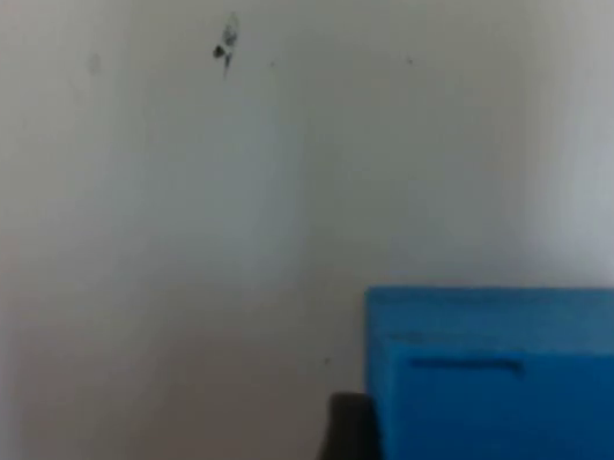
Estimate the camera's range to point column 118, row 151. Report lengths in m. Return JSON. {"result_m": 0.143}
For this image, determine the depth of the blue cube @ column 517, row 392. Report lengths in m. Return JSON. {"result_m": 0.093}
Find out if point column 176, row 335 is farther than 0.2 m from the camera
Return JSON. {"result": false}
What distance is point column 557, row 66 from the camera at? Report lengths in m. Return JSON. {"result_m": 0.139}
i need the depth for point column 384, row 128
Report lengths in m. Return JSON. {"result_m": 0.140}
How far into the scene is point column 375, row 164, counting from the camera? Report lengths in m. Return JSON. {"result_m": 0.141}
